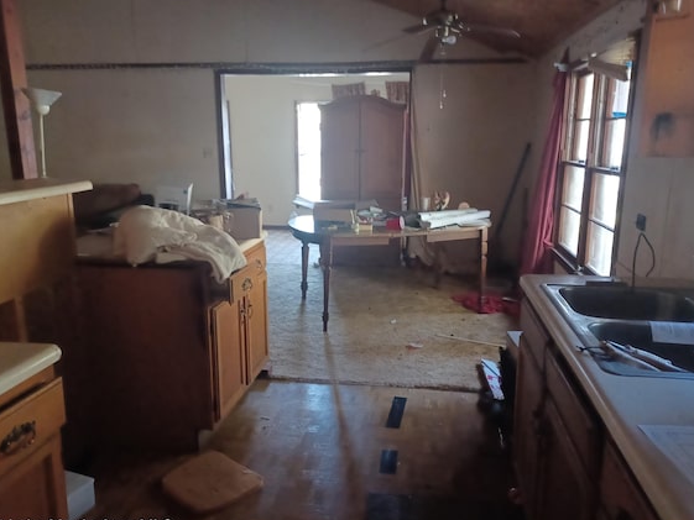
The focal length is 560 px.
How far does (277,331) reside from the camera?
403 centimetres

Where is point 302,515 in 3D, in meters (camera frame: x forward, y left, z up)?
(2.10, 0.17, -0.96)

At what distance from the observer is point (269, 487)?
2.27 meters

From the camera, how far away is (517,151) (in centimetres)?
561

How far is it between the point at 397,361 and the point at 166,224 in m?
1.73

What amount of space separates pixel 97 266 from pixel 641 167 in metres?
2.57

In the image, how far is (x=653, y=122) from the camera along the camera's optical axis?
1.71 m

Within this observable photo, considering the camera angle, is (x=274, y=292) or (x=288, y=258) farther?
(x=288, y=258)

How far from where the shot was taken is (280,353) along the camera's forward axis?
11.9 ft

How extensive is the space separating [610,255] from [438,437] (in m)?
1.59

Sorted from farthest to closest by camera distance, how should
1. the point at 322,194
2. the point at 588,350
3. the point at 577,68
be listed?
the point at 322,194
the point at 577,68
the point at 588,350

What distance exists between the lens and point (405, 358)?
11.6 ft

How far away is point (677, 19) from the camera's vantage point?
1.63 m

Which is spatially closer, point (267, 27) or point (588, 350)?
point (588, 350)

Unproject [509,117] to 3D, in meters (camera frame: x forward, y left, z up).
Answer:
(5.55, -1.62, 1.42)

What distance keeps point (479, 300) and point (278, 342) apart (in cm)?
172

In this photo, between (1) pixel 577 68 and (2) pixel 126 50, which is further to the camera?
(2) pixel 126 50

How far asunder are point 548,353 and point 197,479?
150 centimetres

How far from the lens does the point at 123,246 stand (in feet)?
7.77

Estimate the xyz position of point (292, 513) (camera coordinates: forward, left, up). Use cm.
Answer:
(212, 21, -96)

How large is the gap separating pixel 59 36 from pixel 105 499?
529 cm

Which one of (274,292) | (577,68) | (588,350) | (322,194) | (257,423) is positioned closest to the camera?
(588,350)

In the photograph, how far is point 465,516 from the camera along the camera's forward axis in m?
2.09
